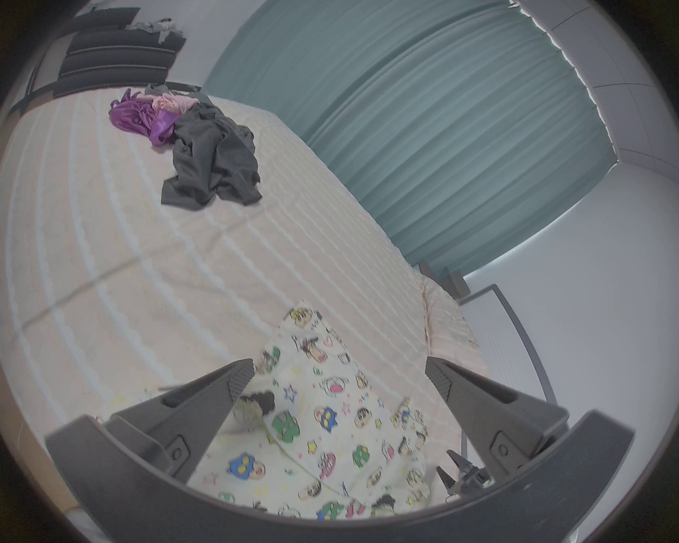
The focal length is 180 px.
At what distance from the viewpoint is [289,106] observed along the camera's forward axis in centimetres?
117.5

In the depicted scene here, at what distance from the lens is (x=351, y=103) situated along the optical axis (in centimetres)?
103.6

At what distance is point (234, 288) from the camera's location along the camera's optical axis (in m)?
0.288

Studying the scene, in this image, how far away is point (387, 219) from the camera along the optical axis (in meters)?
1.438

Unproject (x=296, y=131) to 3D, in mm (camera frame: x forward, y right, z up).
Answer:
(1269, -347, 1155)

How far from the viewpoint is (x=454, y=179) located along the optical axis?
3.697ft

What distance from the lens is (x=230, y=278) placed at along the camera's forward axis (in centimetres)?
29.2

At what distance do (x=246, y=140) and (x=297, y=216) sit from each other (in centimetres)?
31.2

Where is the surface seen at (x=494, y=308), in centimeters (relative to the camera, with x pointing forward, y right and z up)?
(95.5, 101.6, -24.5)

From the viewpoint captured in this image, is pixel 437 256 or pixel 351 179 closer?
pixel 351 179

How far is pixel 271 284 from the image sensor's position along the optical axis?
13.78 inches

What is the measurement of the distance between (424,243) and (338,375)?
55.33 inches

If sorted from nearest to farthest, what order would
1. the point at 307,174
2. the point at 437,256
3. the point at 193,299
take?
1. the point at 193,299
2. the point at 307,174
3. the point at 437,256

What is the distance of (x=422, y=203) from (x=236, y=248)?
1.366 metres

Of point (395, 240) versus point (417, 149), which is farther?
point (395, 240)

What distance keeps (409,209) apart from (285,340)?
4.484 feet

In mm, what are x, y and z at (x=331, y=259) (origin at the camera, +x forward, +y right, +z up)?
(552, -21, 36)

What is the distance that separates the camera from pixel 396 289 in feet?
2.661

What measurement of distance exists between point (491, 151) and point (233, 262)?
1.667 m

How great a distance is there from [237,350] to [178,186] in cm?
31.4

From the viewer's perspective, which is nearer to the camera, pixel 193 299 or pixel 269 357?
pixel 193 299

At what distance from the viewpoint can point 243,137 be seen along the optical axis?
463 millimetres

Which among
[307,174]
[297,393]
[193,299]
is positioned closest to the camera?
[193,299]
